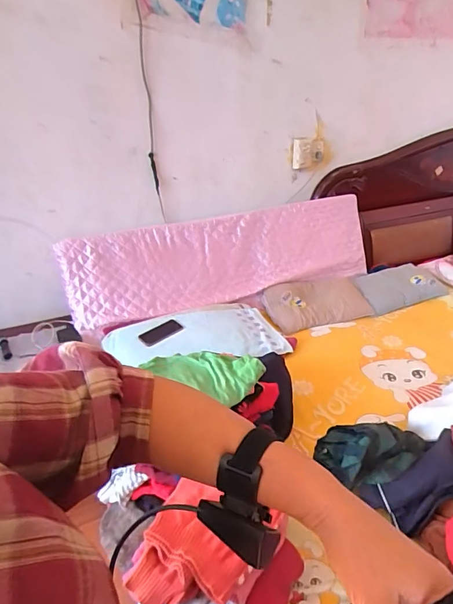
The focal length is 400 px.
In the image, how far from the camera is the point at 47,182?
160.3 cm

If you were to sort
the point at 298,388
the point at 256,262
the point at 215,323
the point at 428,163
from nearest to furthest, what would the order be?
the point at 298,388 < the point at 215,323 < the point at 256,262 < the point at 428,163

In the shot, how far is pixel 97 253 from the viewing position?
1.642 m

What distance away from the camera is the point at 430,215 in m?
2.403

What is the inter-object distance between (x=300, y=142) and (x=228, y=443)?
5.951ft

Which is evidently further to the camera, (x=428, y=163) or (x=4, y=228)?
(x=428, y=163)

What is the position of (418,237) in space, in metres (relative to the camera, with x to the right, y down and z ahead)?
(1.142, -0.384, 2.401)

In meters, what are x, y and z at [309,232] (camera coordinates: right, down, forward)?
(0.403, -0.341, 1.974)

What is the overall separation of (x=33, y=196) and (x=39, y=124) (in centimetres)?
26.8

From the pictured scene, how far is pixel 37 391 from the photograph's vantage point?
0.308 metres

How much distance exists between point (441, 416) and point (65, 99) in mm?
1668

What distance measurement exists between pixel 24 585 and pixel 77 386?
0.143 m

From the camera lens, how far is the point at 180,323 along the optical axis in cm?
162.2

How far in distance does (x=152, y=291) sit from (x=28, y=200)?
0.606 metres

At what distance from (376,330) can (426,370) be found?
289 millimetres

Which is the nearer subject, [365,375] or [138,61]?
[365,375]

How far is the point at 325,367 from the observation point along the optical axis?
4.841 feet

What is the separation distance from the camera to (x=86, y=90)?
1569mm

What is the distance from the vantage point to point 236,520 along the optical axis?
33.5cm

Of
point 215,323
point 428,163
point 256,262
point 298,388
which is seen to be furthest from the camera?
point 428,163

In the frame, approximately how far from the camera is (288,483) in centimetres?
30.6

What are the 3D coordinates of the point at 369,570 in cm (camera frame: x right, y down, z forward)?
(9.1, 17.0, 25.6)

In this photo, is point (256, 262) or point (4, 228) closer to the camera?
point (4, 228)
